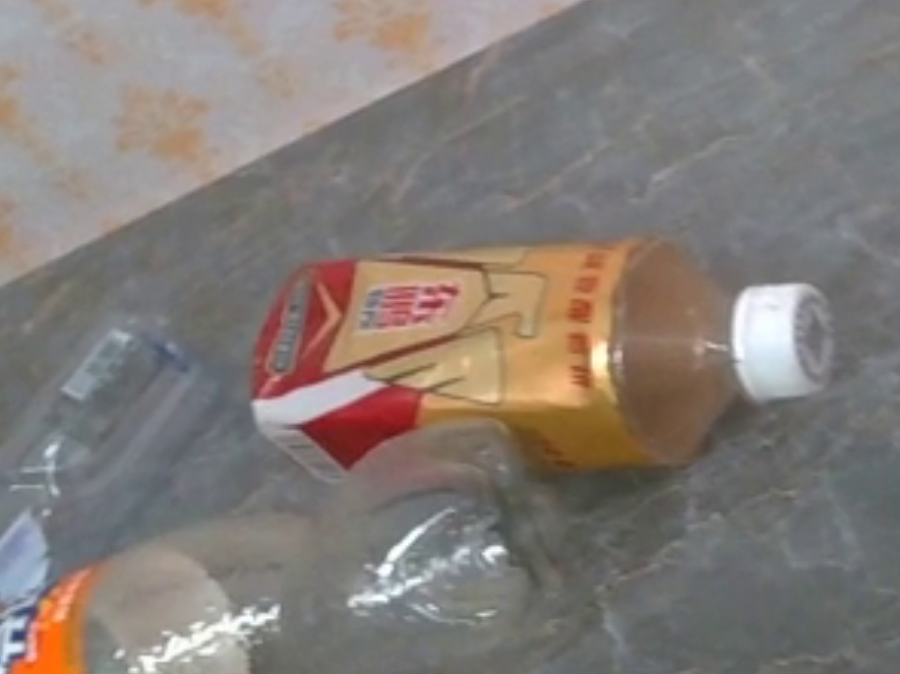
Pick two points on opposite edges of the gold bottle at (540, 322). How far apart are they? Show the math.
Physical span ≈ 6.1 cm
Endpoints: (540, 246), (542, 462)
Span in pixels = √((542 - 540)² + (462 - 246)²) = 216 px
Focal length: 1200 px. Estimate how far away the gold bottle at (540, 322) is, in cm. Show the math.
Depth = focal length · physical span / span in pixels = 1200 · 6.1 / 216 = 33.9 cm
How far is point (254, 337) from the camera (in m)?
0.514
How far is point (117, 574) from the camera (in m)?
0.337
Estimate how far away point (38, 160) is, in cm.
64.2
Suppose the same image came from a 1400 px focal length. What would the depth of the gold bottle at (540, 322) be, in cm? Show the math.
Depth = focal length · physical span / span in pixels = 1400 · 6.1 / 216 = 39.5 cm
